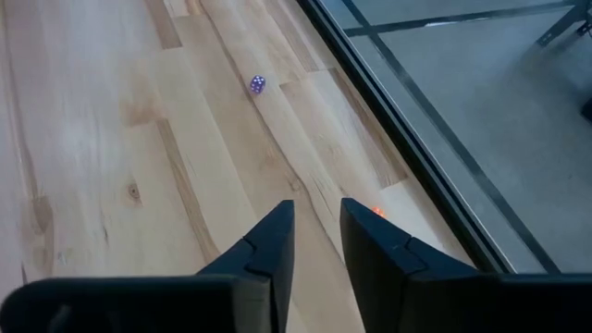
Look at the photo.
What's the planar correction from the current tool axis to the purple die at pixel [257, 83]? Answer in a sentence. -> The alignment correction needed for the purple die at pixel [257, 83] in gripper coordinates is 5.2 cm left and 2.3 cm up.
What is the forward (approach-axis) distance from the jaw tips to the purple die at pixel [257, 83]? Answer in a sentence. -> Projected onto the approach axis, the distance from the fingertips to the purple die at pixel [257, 83] comes to 25.2 cm.
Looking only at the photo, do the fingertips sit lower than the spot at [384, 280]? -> No.
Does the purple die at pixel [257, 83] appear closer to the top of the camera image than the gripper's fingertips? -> Yes.
